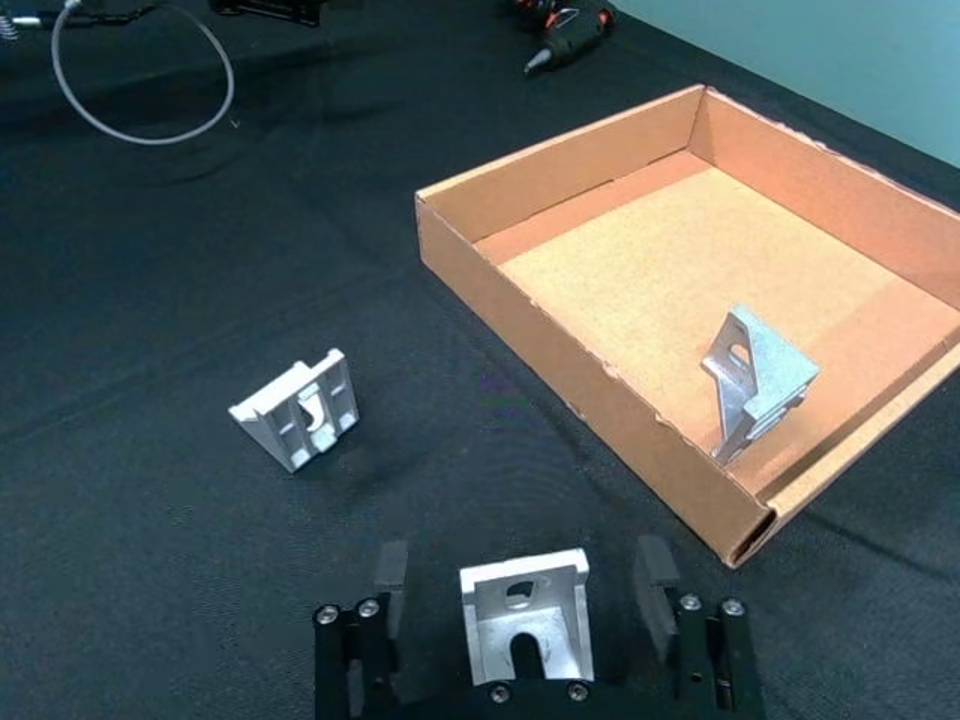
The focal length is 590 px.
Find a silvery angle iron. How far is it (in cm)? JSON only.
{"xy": [524, 627], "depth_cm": 18.2}
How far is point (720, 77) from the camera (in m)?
0.443
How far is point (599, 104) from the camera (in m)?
0.416
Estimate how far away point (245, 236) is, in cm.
31.3
